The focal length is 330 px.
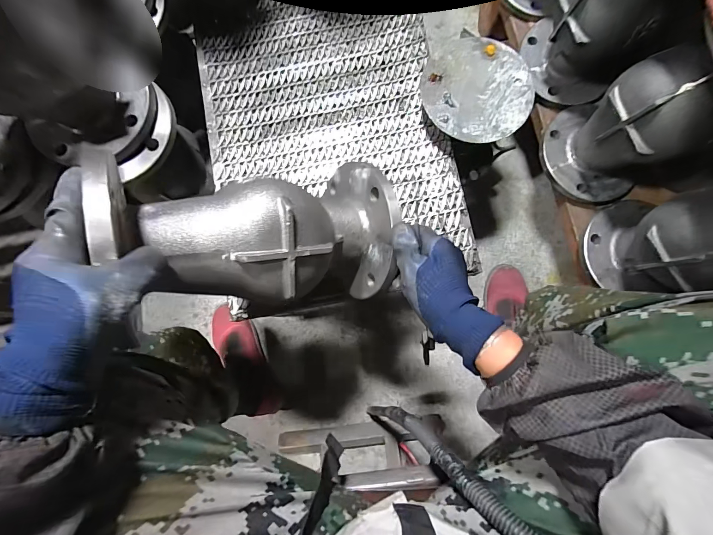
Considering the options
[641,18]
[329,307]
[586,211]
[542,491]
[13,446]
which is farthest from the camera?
[329,307]

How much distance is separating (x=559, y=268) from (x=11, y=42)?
885 millimetres

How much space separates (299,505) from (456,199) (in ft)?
1.45

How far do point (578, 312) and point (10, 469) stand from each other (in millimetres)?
538

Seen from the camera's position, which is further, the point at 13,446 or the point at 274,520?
the point at 274,520

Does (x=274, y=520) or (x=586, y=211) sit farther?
(x=586, y=211)

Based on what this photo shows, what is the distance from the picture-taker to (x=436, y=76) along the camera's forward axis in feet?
1.61

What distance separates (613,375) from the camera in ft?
0.76

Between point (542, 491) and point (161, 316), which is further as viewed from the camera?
point (161, 316)

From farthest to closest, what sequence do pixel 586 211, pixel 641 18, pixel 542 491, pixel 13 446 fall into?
pixel 586 211 > pixel 641 18 > pixel 542 491 > pixel 13 446

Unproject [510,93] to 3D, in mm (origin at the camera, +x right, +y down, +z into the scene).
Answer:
(229, -258, 488)

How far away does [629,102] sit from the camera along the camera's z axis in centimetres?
40.8

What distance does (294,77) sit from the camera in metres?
0.55

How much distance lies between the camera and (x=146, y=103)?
442 mm

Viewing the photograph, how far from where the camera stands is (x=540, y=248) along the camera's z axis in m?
0.70

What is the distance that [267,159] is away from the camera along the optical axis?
53.8 centimetres

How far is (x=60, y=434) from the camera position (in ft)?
0.67

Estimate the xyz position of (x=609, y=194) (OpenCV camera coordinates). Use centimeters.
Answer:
(42.5, -12.2, 55.2)

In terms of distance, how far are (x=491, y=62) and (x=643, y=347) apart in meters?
0.43

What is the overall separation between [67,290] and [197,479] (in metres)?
0.20

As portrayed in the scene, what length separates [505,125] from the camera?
19.04 inches

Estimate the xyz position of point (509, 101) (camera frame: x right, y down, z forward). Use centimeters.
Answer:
(22.7, -24.6, 48.7)

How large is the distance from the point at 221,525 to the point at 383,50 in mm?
664
